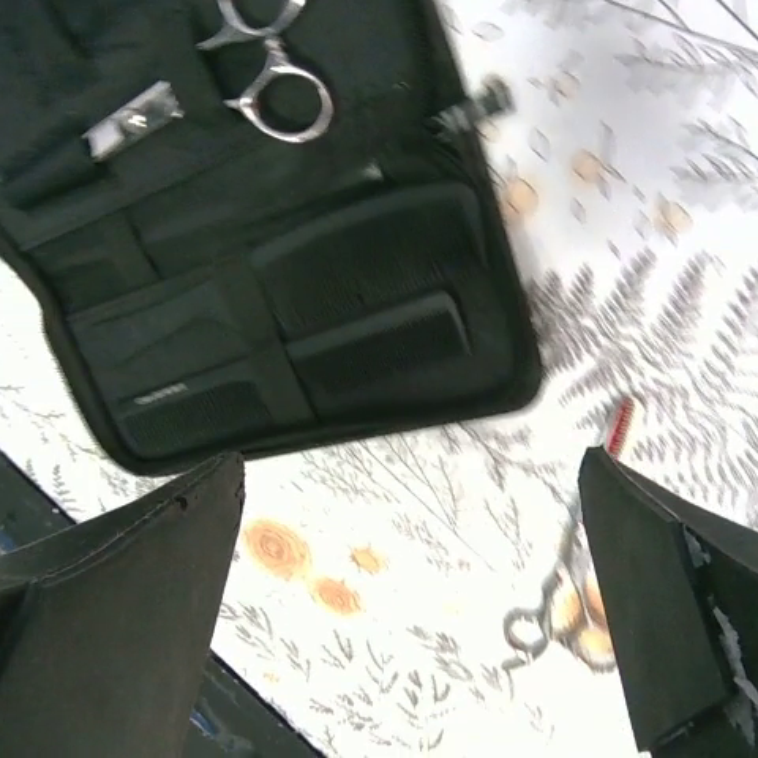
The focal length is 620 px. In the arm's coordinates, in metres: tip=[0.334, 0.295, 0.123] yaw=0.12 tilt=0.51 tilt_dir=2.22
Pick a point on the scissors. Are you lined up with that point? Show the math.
Scissors: pixel (236, 32)
Where the gripper would land: (480, 339)
Error right in the image ≈ -0.084 m
Error up in the image ≈ 0.100 m
Image right, in the arm's axes = (cos(yaw), sin(yaw)) = (cos(0.12), sin(0.12)) = (0.993, 0.120)
Image up, in the arm's axes = (-sin(yaw), cos(yaw)) = (-0.120, 0.993)
Move = error right × image right + error up × image up = -0.084 × (0.993, 0.120) + 0.100 × (-0.120, 0.993) = (-0.095, 0.089) m
Goal = tip + move = (0.334, 0.295) + (-0.095, 0.089) = (0.239, 0.384) m
Distance to move = √((-0.095)² + 0.089²) = 0.130 m
Lined up (within 0.02 m)? 0.130 ≥ 0.02, so no
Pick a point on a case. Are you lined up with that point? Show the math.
Case: pixel (253, 292)
Where the gripper would land: (480, 339)
Error right in the image ≈ -0.096 m
Error up in the image ≈ 0.008 m
Image right, in the arm's axes = (cos(yaw), sin(yaw)) = (cos(0.12), sin(0.12)) = (0.993, 0.120)
Image up, in the arm's axes = (-sin(yaw), cos(yaw)) = (-0.120, 0.993)
Move = error right × image right + error up × image up = -0.096 × (0.993, 0.120) + 0.008 × (-0.120, 0.993) = (-0.096, -0.004) m
Goal = tip + move = (0.334, 0.295) + (-0.096, -0.004) = (0.238, 0.291) m
Distance to move = √((-0.096)² + (-0.004)²) = 0.096 m
Lined up (within 0.02 m)? 0.096 ≥ 0.02, so no
